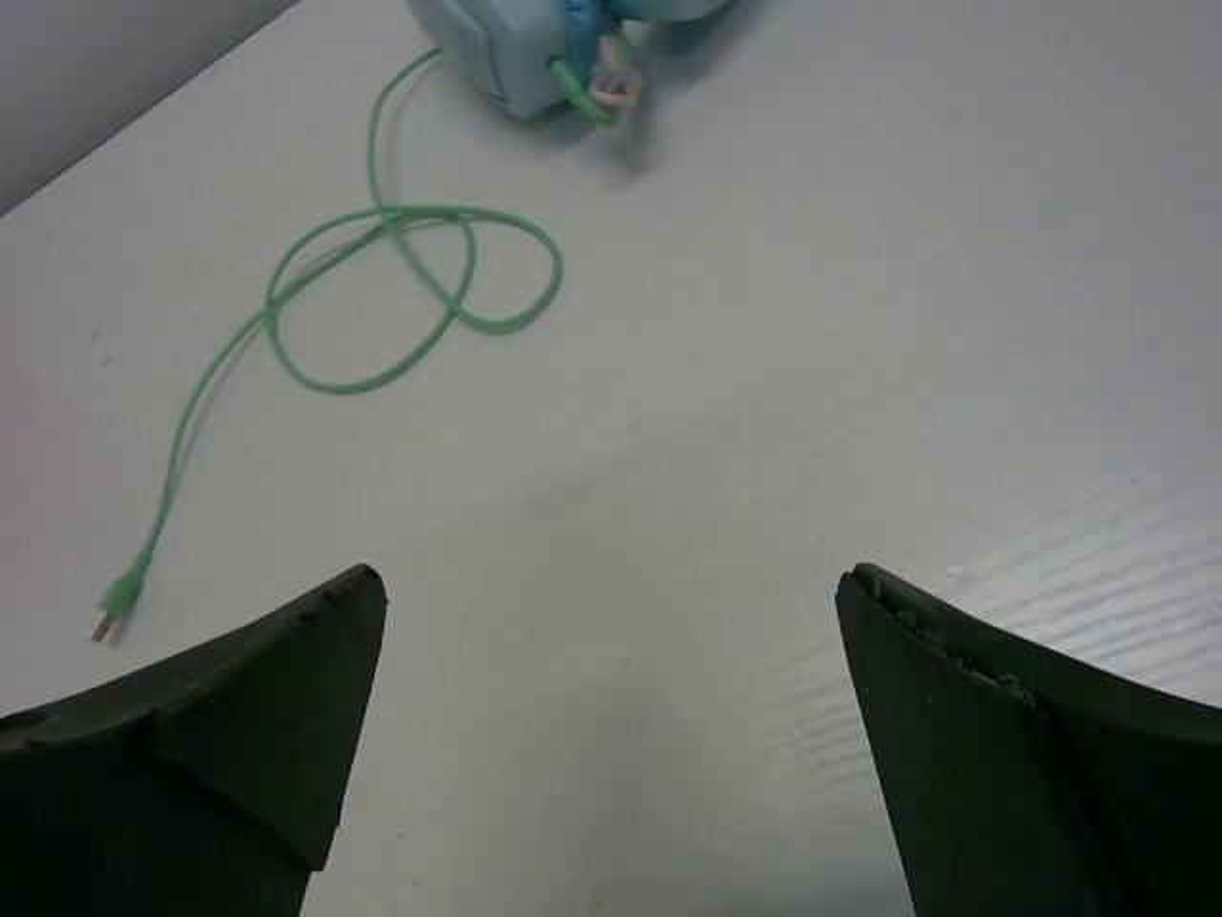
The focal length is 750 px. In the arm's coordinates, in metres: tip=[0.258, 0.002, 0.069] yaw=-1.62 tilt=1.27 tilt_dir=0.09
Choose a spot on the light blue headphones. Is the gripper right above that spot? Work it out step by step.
Light blue headphones: pixel (506, 42)
Going straight down, the gripper lands at: (731, 643)
Error right in the picture: about -0.056 m
Error up in the picture: about 0.219 m
Picture right, in the arm's axes = (cos(yaw), sin(yaw)) = (cos(-1.62), sin(-1.62)) = (-0.049, -0.999)
Picture up, in the arm's axes = (-sin(yaw), cos(yaw)) = (0.999, -0.049)
Move = error right * picture right + error up * picture up = -0.056 * (-0.049, -0.999) + 0.219 * (0.999, -0.049) = (0.222, 0.045) m
Target = tip + move = (0.258, 0.002) + (0.222, 0.045) = (0.480, 0.047) m
Length of the move = sqrt(0.222^2 + 0.045^2) = 0.227 m
Lined up (within 0.02 m)? 0.227 >= 0.02, so no
